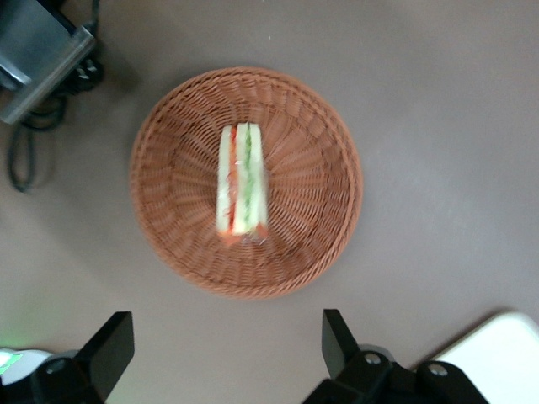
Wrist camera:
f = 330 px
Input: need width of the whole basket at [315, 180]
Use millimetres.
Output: Around 289 mm across.
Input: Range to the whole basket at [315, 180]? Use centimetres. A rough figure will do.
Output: Around 44 cm.
